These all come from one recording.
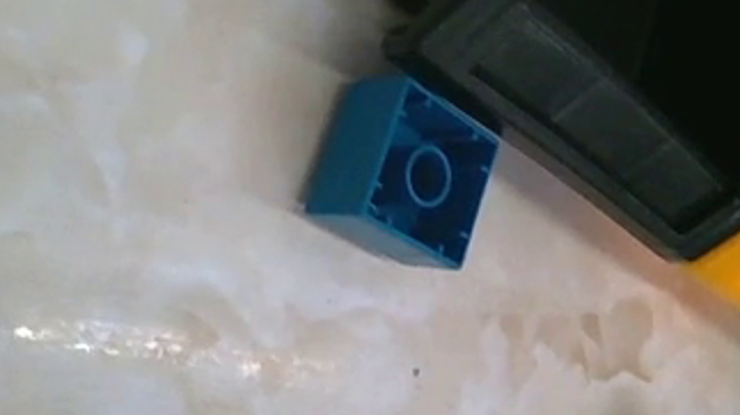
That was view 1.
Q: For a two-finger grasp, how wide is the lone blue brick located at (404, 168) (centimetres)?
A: 3.7
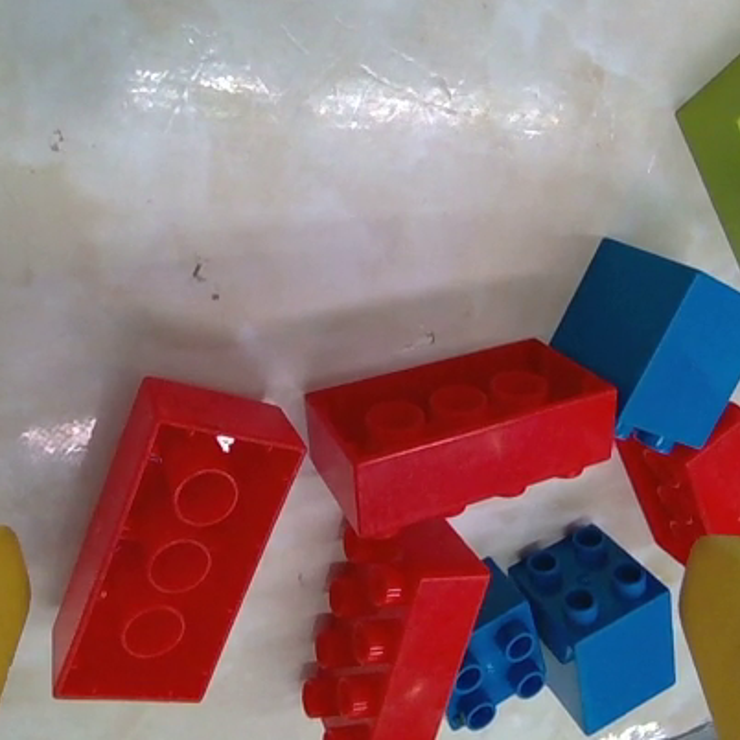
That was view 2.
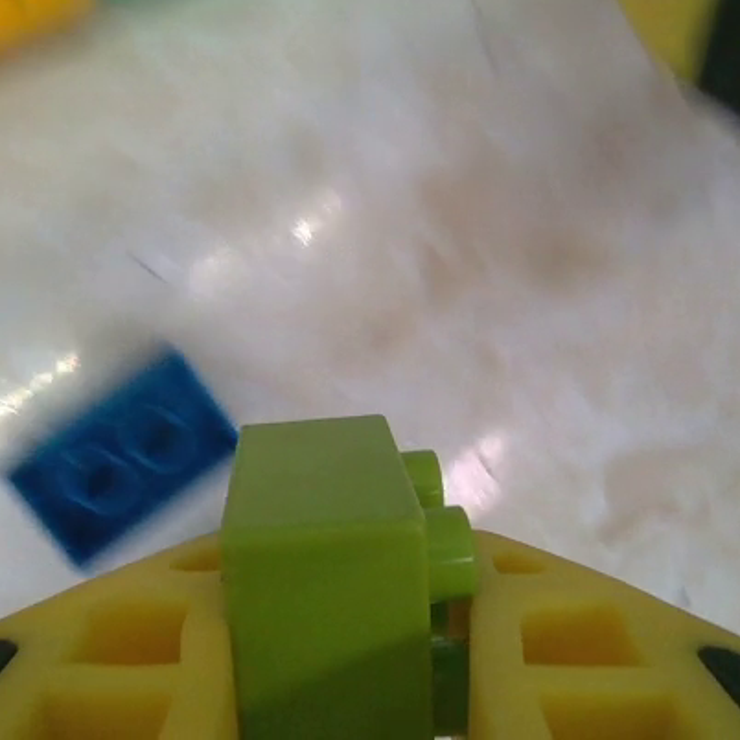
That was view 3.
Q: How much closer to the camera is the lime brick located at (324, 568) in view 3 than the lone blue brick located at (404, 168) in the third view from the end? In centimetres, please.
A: 13.0
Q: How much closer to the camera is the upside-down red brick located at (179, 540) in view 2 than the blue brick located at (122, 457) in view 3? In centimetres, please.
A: 2.5
